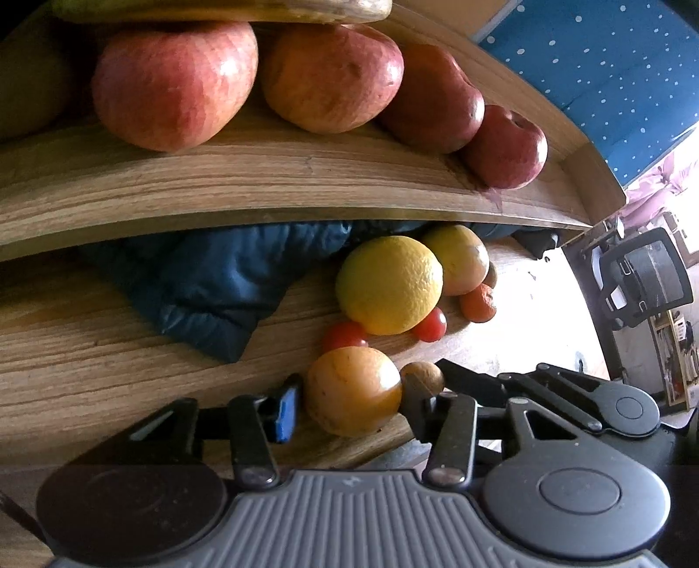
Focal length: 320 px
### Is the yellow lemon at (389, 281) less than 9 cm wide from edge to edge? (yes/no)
yes

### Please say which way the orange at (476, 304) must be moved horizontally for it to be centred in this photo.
left

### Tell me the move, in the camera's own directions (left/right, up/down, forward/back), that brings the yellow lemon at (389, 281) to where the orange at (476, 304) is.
right: 7.4 cm, down: 1.2 cm and forward: 6.7 cm

